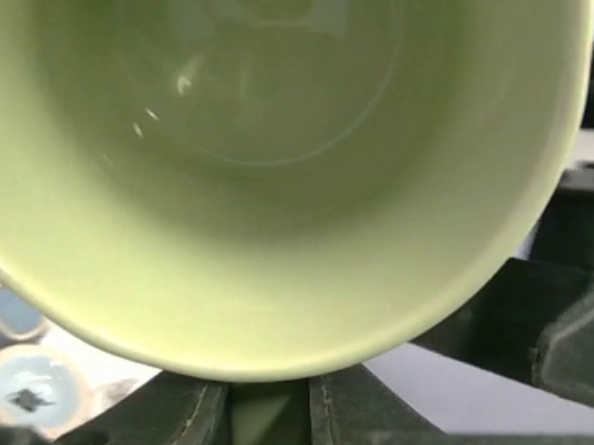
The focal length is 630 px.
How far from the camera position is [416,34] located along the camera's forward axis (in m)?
0.136

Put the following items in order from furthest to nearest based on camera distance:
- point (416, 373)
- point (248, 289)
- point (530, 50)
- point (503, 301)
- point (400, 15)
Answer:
point (416, 373) > point (503, 301) > point (400, 15) > point (248, 289) > point (530, 50)

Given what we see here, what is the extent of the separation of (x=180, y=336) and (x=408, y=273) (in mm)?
39

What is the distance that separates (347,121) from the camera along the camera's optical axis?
155mm

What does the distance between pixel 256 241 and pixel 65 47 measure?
0.179 ft

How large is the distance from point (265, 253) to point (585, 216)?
18.7cm

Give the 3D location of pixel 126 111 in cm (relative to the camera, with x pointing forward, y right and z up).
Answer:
(14.3, -3.9, 2.5)

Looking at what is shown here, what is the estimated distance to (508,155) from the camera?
0.098 m

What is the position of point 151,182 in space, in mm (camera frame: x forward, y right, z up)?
(138, -32, 9)

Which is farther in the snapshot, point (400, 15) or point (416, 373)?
point (416, 373)

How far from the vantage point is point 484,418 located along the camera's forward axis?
31.69 inches

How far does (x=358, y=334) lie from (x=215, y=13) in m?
0.090

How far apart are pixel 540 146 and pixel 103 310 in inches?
2.78

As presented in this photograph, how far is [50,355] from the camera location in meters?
0.391

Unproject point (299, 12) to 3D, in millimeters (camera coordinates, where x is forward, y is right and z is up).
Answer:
(150, 1, 50)

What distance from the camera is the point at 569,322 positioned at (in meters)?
0.168

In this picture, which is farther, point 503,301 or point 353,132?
point 503,301

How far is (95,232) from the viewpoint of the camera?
114 millimetres

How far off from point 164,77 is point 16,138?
51 millimetres

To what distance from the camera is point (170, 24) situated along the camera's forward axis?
0.149 m

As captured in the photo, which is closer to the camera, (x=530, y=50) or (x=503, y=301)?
(x=530, y=50)

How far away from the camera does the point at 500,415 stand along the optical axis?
2.608 feet

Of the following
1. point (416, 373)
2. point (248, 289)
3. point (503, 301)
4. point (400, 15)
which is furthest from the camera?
point (416, 373)
